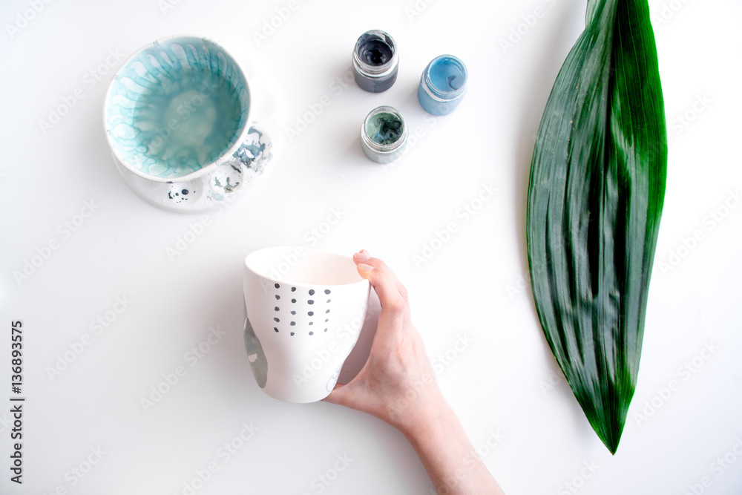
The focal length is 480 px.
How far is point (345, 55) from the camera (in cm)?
39.8
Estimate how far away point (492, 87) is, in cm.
40.1
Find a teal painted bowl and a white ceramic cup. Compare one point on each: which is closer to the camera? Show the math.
Teal painted bowl: at (177, 108), depth ≈ 37.1 cm
White ceramic cup: at (301, 320), depth ≈ 29.9 cm
Depths: 29.9 < 37.1
Closer to the camera: white ceramic cup
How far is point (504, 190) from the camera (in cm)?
39.9
